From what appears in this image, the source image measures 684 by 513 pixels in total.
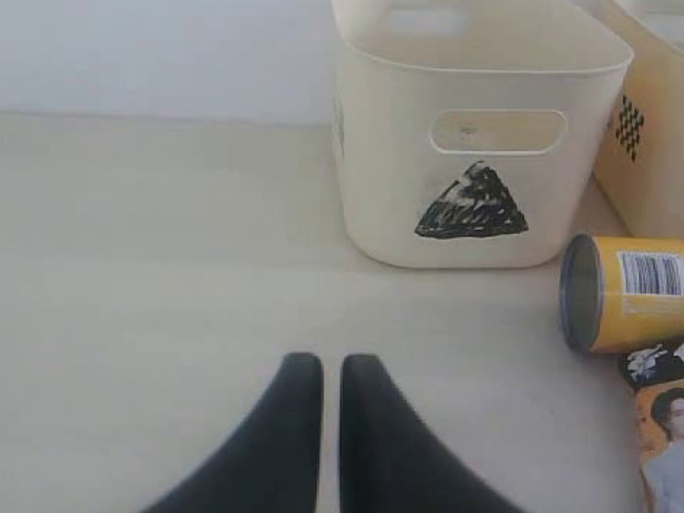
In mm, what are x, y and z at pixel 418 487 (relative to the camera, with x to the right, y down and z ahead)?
(8, 24, 76)

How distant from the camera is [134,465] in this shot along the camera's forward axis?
34.1 centimetres

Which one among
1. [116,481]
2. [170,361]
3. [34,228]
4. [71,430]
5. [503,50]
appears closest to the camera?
[116,481]

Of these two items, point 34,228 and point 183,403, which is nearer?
point 183,403

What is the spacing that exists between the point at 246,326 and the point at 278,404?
340 millimetres

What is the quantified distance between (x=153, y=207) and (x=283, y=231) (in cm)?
10.6

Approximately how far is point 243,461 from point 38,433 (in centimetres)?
31.5

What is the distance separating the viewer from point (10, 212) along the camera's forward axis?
0.531 m

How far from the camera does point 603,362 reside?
41.7 cm

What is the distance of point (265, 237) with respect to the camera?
518 mm

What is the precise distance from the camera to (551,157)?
17.39 inches

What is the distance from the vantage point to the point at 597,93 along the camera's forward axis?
421 millimetres

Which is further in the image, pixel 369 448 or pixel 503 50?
pixel 503 50

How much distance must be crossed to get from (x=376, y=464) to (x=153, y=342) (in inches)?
13.91

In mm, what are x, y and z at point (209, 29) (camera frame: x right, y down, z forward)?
(-120, -206, 647)

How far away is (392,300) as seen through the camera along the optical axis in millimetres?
461

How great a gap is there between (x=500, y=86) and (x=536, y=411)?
180mm

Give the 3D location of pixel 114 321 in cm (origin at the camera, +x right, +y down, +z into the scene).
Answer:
(-13.6, 3.9, 43.0)

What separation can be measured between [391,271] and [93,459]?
226 millimetres

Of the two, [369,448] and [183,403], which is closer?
[369,448]

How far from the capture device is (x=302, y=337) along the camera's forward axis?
42.5 centimetres

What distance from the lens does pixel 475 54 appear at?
2.127 feet

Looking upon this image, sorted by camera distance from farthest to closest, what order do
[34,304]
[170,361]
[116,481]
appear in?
[34,304] > [170,361] > [116,481]
